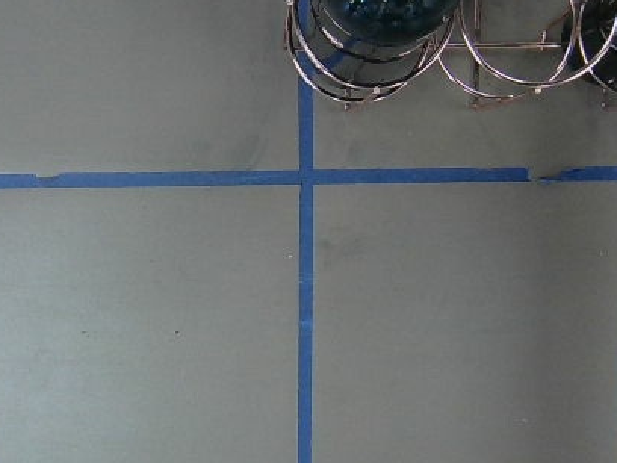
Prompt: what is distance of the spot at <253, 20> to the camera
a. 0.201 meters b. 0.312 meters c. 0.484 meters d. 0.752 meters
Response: c.

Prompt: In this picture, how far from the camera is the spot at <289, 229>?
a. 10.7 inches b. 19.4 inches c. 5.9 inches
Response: b.

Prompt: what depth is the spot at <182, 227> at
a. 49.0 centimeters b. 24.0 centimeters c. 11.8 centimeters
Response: a.

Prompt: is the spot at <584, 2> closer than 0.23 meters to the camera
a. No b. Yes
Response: a.

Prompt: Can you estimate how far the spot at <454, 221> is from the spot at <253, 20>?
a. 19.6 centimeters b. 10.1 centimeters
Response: a.

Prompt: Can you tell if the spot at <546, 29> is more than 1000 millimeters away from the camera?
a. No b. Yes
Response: a.

